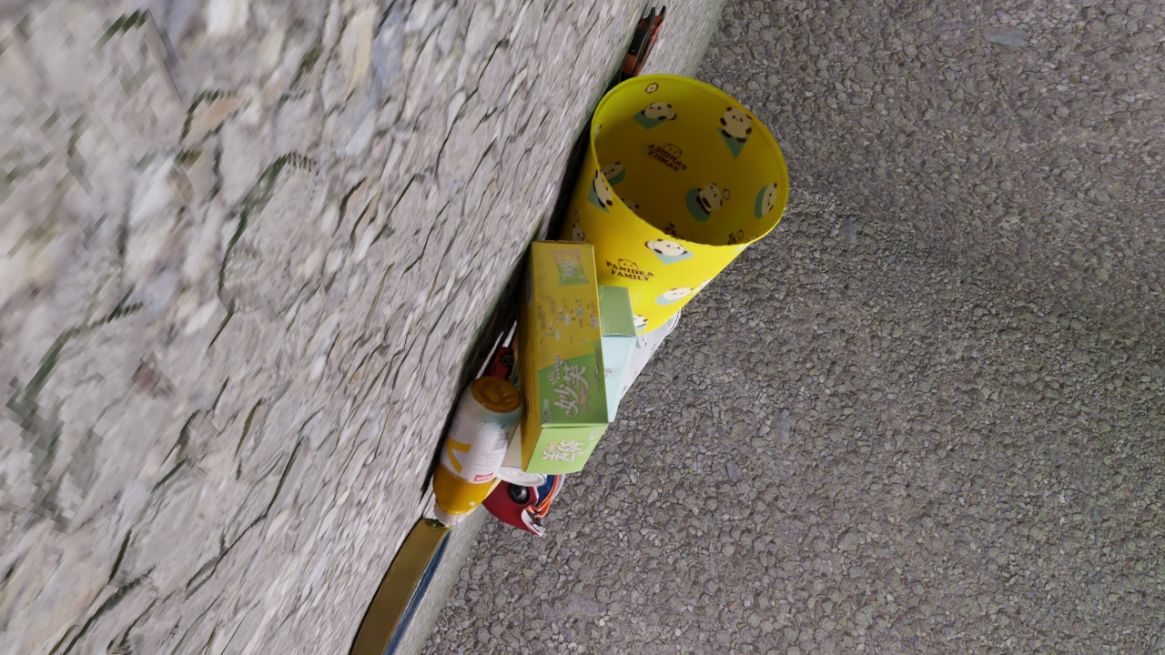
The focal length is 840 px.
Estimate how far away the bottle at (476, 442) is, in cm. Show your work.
Endpoints: (499, 378), (448, 525)
Real span ≈ 17.0 cm
Span in the image = √((499 - 448)² + (525 - 378)²) = 156 px
Depth = focal length · real span / span in the image = 840 · 17.0 / 156 = 91.5 cm
